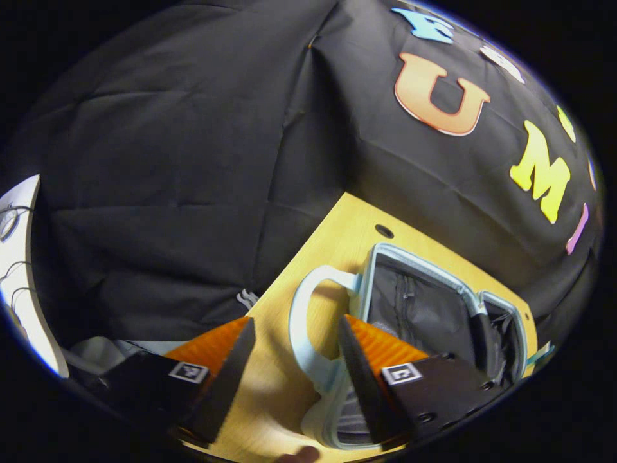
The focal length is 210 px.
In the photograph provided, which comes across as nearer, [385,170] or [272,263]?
[385,170]

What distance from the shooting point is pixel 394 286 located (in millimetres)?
235

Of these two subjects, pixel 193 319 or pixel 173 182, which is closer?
pixel 173 182

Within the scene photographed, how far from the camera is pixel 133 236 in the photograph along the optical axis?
413 mm

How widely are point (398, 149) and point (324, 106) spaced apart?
0.828ft

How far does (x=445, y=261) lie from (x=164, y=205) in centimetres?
75.9

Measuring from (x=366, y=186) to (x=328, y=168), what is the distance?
0.12 meters

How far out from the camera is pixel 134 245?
425mm

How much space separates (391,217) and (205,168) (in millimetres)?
534

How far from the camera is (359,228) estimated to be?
0.42 metres

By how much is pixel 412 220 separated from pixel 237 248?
573 mm

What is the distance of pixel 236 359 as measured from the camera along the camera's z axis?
0.286 ft

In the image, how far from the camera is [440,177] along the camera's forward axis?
0.48 m

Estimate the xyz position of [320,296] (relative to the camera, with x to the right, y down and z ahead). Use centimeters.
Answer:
(1.4, 8.5, 22.8)

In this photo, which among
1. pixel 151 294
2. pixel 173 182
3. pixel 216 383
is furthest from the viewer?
pixel 151 294

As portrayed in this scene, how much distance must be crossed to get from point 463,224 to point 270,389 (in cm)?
65.7

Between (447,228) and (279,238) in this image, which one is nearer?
(447,228)

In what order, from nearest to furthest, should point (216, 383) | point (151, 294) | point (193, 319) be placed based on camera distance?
point (216, 383) < point (151, 294) < point (193, 319)

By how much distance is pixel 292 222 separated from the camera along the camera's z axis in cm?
69.6

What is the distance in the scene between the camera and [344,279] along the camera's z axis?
200 mm

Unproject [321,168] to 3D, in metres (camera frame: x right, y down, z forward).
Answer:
(0.038, -0.214, 0.591)

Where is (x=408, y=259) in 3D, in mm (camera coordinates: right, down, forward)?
(138, 43, 258)

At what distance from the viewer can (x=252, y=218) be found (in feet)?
2.10
